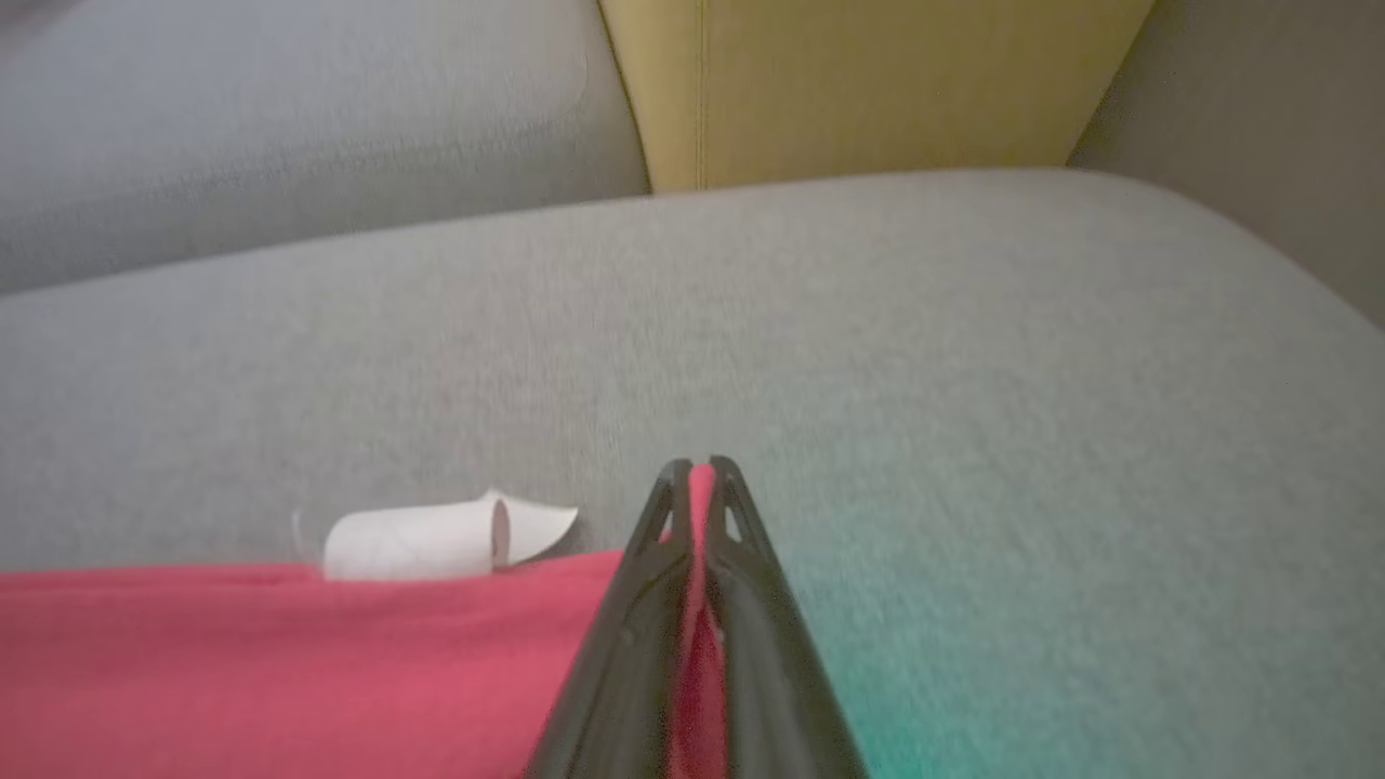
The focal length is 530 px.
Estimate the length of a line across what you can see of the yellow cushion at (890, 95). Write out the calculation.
True size ≈ 31.6 cm
Edges: (630, 95), (1100, 95)
Size in pixels = 1100 - 630 = 470 px
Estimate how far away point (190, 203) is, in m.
0.32
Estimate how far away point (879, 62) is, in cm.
28.9
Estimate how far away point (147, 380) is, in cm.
16.5
